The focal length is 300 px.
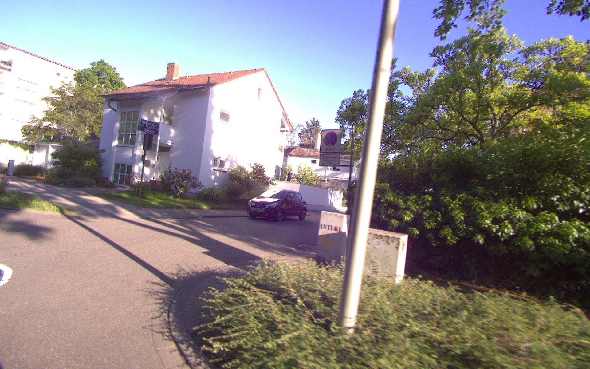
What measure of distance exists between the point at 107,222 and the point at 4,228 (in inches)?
94.8

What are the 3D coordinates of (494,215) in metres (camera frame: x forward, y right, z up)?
(5.56, 3.64, -0.40)

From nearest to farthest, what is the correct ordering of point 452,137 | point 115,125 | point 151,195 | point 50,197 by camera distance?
point 452,137, point 50,197, point 151,195, point 115,125

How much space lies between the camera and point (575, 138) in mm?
5595

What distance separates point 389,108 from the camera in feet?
7.46

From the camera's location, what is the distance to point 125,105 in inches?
776

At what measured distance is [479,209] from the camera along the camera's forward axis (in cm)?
565

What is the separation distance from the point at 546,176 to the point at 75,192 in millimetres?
17157

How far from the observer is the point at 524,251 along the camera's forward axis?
5.23 m

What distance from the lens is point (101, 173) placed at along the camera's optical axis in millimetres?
22906

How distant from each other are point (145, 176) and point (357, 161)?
15505 millimetres

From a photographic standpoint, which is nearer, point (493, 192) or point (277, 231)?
point (493, 192)

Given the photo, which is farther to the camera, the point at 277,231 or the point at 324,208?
the point at 324,208

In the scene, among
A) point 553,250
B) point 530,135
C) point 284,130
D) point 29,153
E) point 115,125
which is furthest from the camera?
point 29,153

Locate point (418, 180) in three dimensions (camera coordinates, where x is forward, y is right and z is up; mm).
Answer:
(6816, 2736, 260)

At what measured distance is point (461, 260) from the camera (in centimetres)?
612

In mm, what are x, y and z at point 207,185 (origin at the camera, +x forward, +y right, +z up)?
(18491, -5430, 419)

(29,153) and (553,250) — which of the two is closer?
(553,250)

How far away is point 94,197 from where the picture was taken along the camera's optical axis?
13256 millimetres

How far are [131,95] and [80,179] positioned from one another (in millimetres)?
6324

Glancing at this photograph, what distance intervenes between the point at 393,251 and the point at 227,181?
17250 millimetres

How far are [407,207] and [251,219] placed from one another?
9.25 meters

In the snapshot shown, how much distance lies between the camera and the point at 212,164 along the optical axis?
1861 cm
